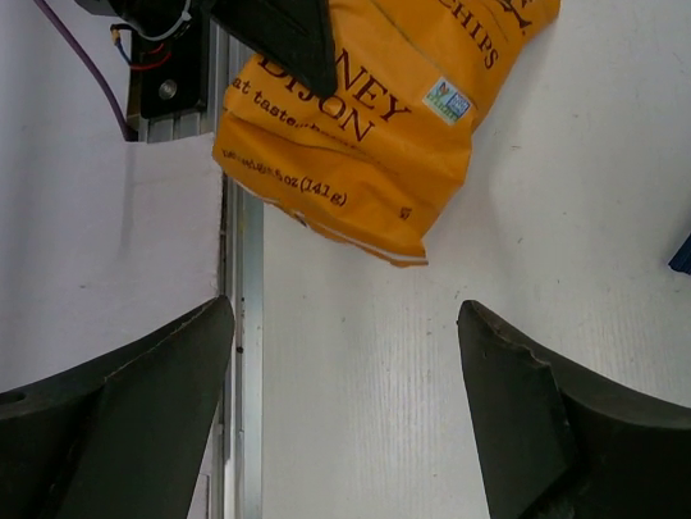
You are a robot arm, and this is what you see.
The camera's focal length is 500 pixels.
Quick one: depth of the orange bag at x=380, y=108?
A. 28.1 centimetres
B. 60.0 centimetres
A.
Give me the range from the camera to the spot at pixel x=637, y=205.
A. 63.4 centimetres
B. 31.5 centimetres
B.
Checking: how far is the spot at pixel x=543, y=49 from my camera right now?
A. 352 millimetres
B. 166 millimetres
A.
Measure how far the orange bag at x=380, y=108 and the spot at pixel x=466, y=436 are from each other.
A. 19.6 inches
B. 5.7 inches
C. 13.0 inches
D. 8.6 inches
D.
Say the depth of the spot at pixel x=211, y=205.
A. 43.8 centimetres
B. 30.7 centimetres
A.
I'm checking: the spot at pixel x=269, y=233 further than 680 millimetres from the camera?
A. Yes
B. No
B.
